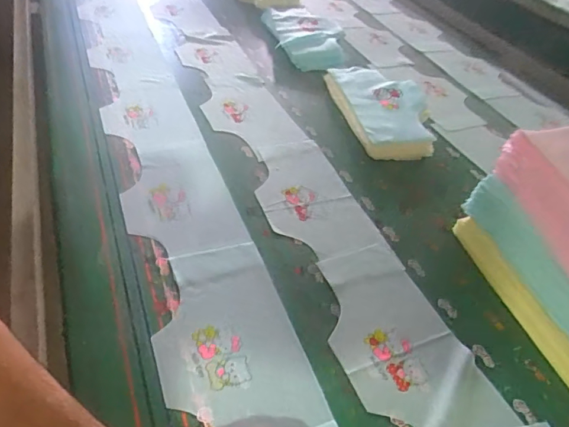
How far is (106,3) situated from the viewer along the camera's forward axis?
1386mm

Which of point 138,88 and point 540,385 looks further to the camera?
point 138,88

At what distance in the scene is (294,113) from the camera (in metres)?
1.016

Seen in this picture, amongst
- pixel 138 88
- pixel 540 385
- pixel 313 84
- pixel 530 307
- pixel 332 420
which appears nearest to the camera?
pixel 332 420

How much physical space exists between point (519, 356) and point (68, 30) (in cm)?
132.8

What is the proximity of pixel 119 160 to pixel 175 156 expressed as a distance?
0.100m

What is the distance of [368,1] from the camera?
1775mm

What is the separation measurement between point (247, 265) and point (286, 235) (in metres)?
0.090

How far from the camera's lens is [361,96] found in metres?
1.033

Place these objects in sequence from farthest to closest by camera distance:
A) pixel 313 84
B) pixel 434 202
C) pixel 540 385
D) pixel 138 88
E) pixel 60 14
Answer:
pixel 60 14
pixel 313 84
pixel 138 88
pixel 434 202
pixel 540 385

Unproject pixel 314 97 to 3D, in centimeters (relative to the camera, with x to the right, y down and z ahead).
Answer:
(7.0, -27.3, 107.4)

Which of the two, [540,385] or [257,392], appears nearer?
[257,392]

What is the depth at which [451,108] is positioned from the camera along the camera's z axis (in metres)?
1.120

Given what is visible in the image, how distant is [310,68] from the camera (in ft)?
3.944

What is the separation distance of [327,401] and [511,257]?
1.149 ft

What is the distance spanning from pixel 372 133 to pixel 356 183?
150 millimetres

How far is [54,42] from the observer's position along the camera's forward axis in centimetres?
126.4

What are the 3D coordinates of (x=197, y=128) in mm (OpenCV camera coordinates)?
(-176, -174, 927)

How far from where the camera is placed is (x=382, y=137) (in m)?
0.917

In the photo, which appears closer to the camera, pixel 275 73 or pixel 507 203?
pixel 507 203

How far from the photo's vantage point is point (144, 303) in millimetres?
595

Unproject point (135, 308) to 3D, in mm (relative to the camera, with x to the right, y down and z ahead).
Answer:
(-191, 122, 585)

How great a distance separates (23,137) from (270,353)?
0.627m
